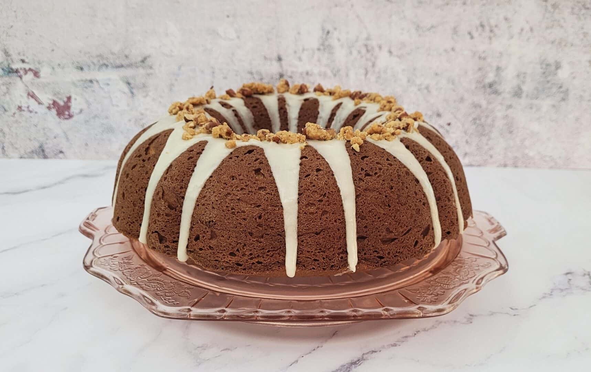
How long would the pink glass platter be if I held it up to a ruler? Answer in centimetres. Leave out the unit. 28.7
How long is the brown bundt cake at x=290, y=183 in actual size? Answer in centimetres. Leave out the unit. 25.0
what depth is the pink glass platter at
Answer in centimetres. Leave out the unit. 54.1
